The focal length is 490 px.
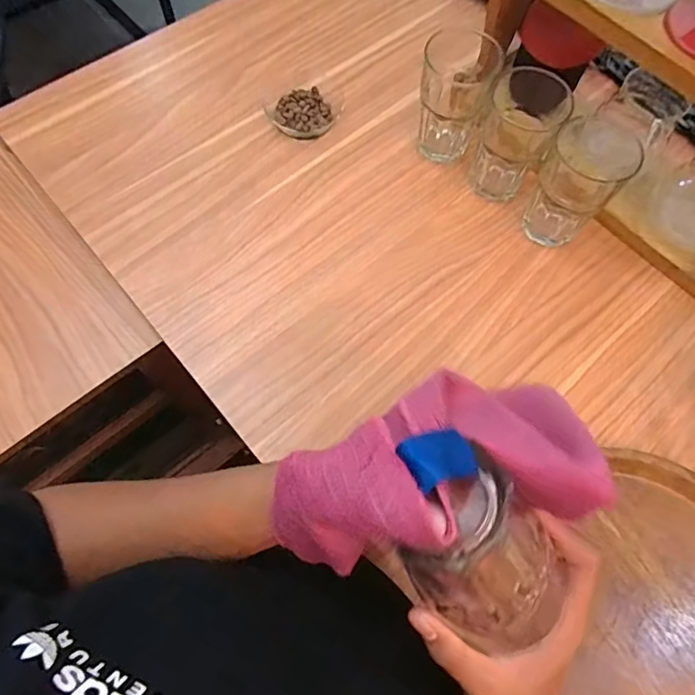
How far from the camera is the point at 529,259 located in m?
0.59

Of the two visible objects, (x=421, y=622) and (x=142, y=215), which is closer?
(x=421, y=622)

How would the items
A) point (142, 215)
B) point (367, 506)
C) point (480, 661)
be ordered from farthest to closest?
point (142, 215) > point (480, 661) > point (367, 506)

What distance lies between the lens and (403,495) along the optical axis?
0.22m

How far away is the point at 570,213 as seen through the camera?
545 millimetres

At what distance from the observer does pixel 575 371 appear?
538 millimetres

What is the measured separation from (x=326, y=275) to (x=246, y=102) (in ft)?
0.95

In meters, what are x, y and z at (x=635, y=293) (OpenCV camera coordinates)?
(0.337, -0.063, 0.579)

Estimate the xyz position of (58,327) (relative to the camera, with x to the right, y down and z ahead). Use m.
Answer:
(-0.333, -0.024, 0.571)

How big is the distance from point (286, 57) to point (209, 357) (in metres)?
0.45

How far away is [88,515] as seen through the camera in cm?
33.4

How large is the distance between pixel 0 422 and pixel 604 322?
671 mm

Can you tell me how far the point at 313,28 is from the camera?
711mm

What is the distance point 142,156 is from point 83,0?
51.26 inches

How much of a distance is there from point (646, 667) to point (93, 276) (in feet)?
2.22

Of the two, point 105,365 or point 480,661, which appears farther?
point 105,365

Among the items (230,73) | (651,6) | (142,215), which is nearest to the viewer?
(651,6)

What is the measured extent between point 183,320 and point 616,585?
0.50m

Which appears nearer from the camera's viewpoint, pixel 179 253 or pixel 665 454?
pixel 665 454

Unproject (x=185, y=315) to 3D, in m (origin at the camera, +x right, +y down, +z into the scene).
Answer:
(-0.179, -0.035, 0.545)

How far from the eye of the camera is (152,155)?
0.62m

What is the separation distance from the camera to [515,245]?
596 millimetres

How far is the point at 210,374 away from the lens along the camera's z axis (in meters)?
0.52
